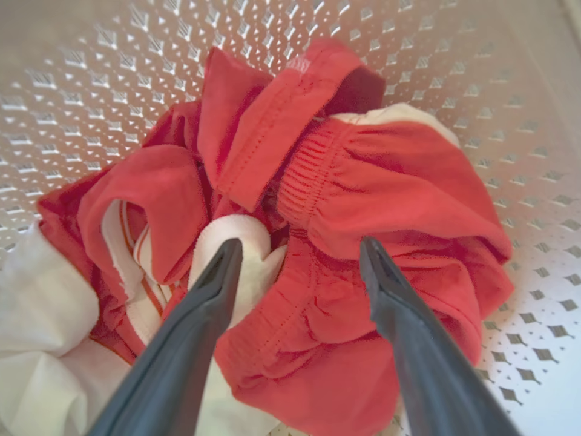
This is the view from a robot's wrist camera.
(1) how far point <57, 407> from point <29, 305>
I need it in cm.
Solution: 5.1 cm
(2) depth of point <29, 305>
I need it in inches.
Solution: 6.1 in
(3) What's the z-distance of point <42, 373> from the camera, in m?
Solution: 0.151 m
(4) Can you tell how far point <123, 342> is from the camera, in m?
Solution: 0.184 m
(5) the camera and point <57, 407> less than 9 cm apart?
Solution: no
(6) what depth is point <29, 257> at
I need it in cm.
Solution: 15.7 cm
